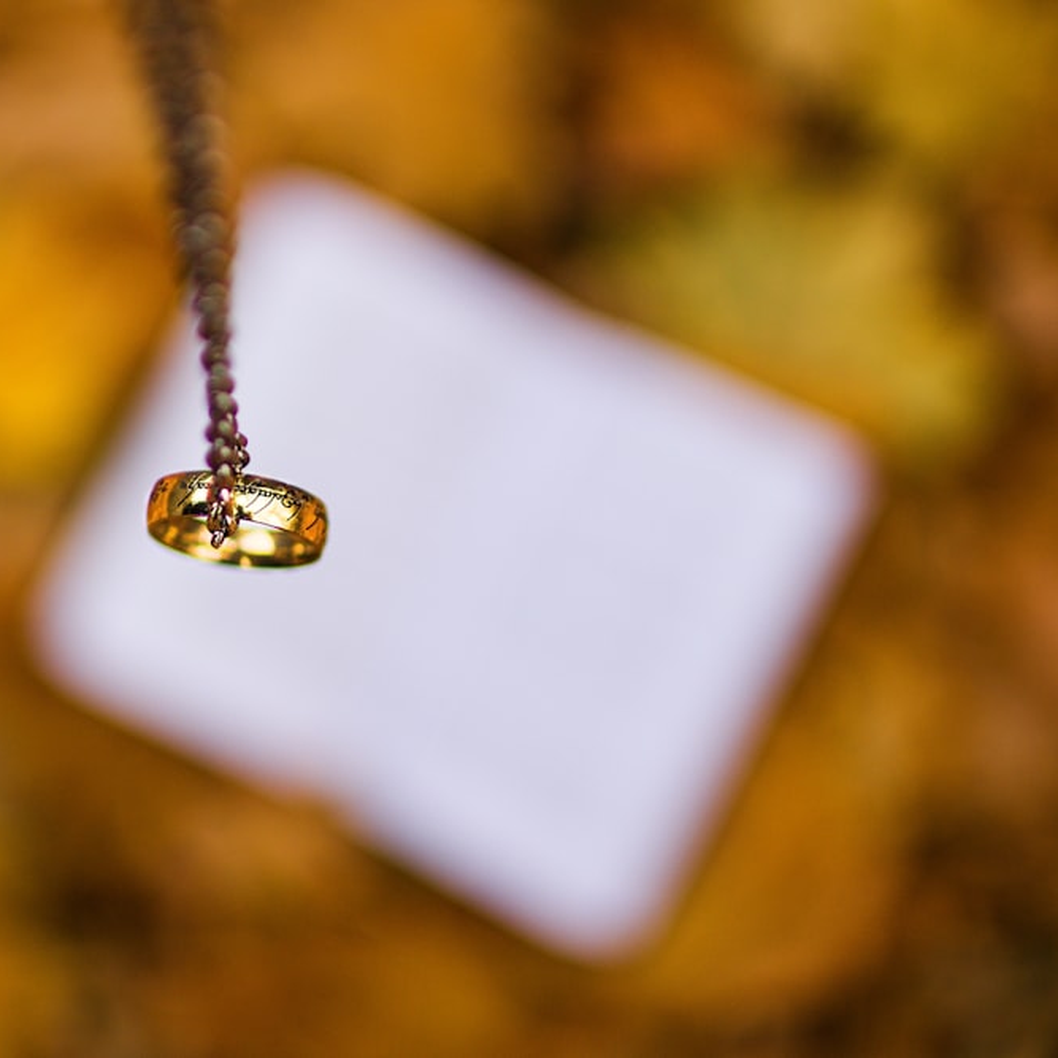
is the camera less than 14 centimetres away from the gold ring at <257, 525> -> no
